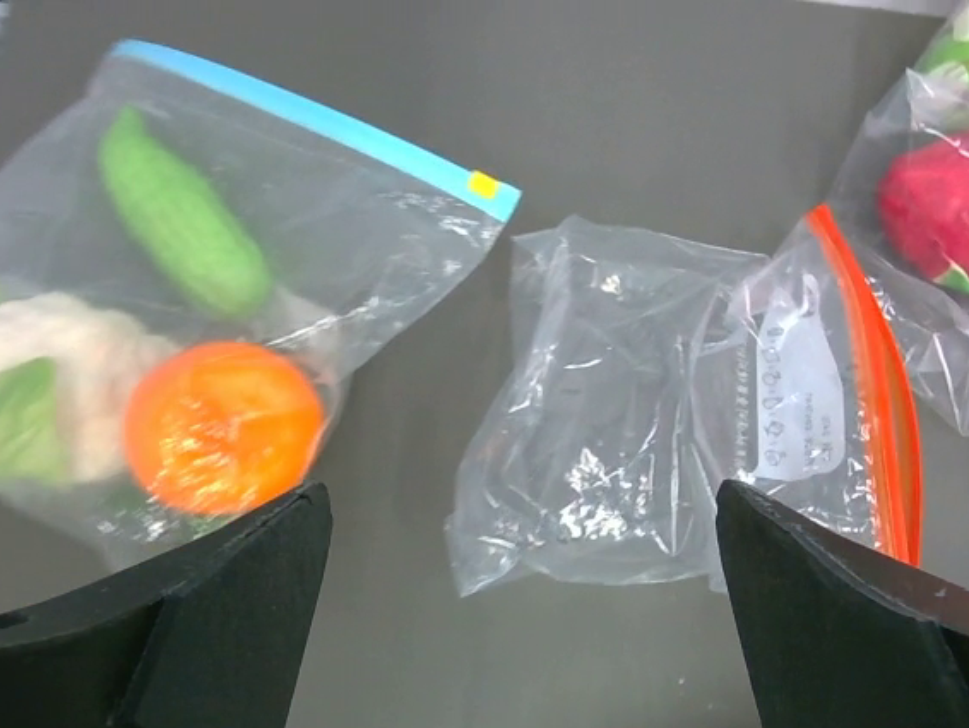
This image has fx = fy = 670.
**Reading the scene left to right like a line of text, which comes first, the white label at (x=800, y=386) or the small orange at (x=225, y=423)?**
The small orange

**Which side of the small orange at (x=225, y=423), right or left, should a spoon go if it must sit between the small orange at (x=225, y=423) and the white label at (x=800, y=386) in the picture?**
Right

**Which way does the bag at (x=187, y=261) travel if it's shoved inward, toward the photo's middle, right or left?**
Right

